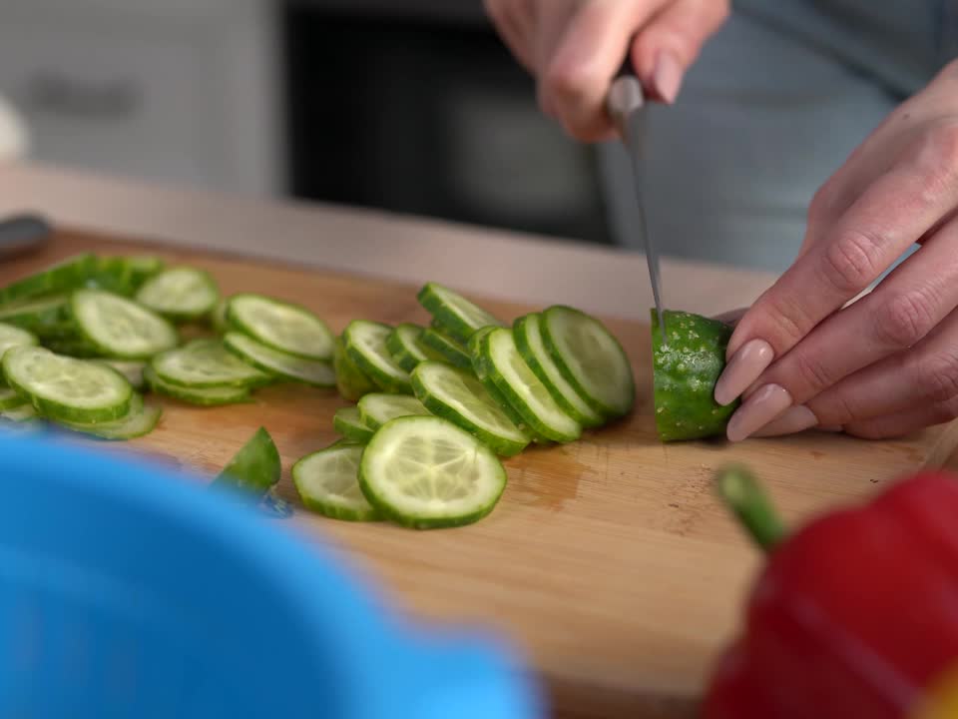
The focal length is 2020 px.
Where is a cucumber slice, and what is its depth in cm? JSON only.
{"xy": [431, 473], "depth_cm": 60.9}
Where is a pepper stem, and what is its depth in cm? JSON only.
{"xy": [751, 505], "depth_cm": 43.2}
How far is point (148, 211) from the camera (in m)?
0.872
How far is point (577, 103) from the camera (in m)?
0.735
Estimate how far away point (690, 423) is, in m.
0.647
